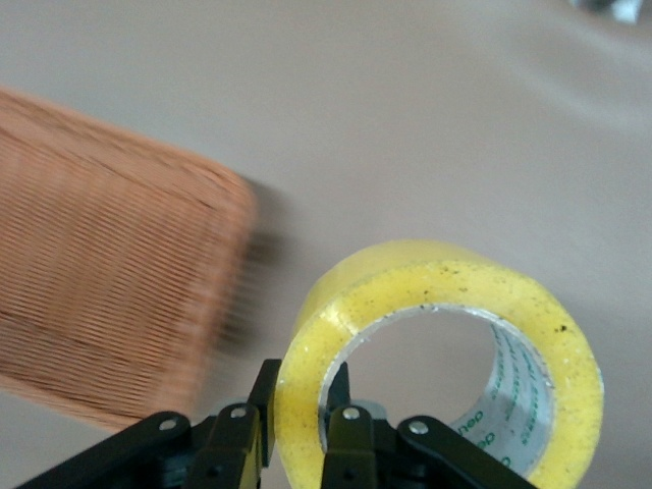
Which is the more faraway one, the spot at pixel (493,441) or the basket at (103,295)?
the basket at (103,295)
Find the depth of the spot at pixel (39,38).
0.386 metres
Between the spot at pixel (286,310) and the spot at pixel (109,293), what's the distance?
0.177 metres
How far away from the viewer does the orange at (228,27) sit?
not found
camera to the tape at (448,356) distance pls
0.384 metres
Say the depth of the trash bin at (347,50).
not visible
